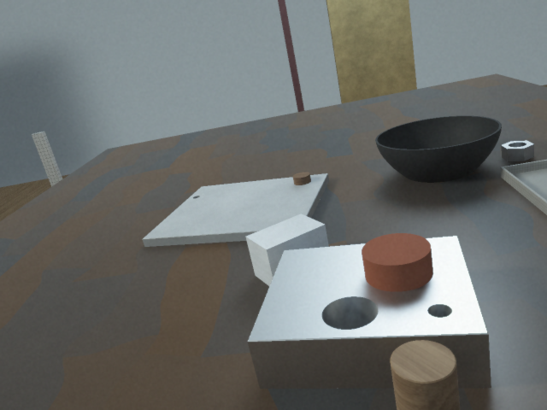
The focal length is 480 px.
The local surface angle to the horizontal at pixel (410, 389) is 90°.
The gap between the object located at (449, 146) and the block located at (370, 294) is 0.15 m.
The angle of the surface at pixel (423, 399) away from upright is 0°.
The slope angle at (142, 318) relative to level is 0°.
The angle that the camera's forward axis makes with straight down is 70°.
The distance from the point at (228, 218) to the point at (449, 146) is 0.22 m.
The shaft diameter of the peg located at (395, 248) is 0.04 m.
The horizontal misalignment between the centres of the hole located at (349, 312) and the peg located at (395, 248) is 0.04 m.
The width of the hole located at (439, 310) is 0.01 m.
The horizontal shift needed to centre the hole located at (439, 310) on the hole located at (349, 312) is 0.04 m.
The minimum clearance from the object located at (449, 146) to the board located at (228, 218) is 0.06 m.
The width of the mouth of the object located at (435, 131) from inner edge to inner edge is 0.12 m.
